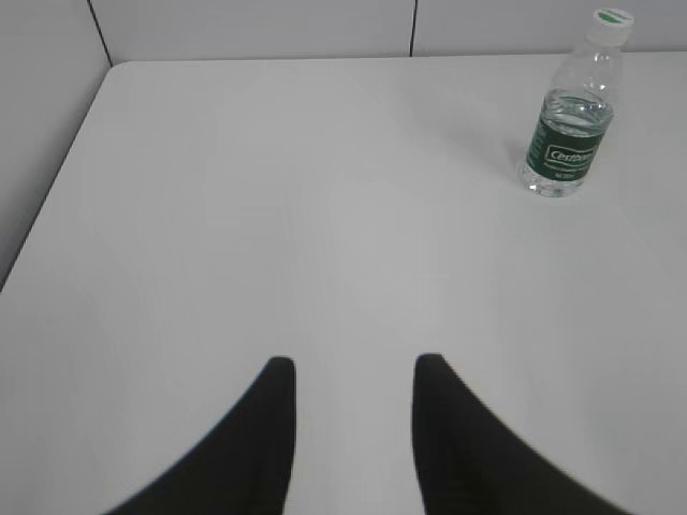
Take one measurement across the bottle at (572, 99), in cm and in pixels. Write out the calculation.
Actual size ~ 5.8 cm
Endpoints: (548, 91), (613, 113)
Size in pixels = sqrt((613 - 548)**2 + (113 - 91)**2) = 69 px
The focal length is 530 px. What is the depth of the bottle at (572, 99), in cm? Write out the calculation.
Distance from the camera = focal length * actual size / size in pixels = 530 * 5.8 / 69 = 44.6 cm
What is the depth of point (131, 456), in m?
0.349
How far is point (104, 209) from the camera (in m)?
0.506
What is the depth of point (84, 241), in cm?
47.8
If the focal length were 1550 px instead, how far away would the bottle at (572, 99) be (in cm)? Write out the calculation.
Distance from the camera = focal length * actual size / size in pixels = 1550 * 5.8 / 69 = 130.3 cm
